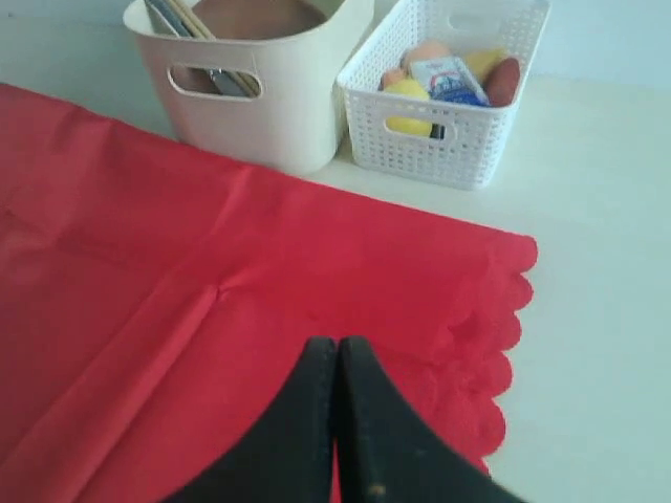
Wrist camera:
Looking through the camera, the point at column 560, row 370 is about 328 millimetres away.
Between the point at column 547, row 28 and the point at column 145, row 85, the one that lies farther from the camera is the point at column 145, row 85.
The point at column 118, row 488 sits 291 millimetres from the camera.
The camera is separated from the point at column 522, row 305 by 356 millimetres.
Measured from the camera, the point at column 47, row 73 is 673 millimetres away.
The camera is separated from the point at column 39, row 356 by 354 millimetres.
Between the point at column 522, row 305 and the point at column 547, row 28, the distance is 327 millimetres.
